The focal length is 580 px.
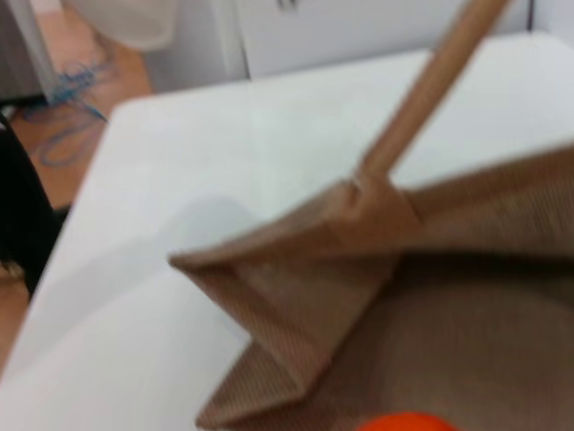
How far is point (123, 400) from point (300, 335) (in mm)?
118

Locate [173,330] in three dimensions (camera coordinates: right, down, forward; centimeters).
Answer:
(-7.8, 7.9, 39.9)

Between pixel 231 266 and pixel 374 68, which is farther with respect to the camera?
pixel 374 68

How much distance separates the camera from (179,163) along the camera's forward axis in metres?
0.615

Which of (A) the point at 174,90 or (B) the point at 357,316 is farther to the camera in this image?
(A) the point at 174,90

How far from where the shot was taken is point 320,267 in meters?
0.364

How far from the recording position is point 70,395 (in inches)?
14.32

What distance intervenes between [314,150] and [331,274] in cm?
25.5

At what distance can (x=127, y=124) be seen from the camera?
72.7 centimetres

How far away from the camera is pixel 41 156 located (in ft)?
8.080

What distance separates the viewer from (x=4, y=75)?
288.5 centimetres

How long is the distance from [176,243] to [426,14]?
0.510 m

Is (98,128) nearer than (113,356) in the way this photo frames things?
No

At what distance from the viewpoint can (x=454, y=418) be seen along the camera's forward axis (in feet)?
0.967

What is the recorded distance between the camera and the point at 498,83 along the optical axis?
674 mm

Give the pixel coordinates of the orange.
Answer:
(409,430)

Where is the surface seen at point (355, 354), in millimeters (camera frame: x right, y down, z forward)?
(40, 81, 336)

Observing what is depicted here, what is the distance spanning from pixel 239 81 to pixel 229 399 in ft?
1.963
